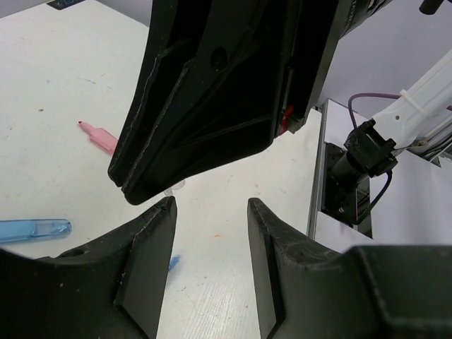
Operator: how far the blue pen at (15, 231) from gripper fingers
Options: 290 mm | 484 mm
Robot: 290 mm
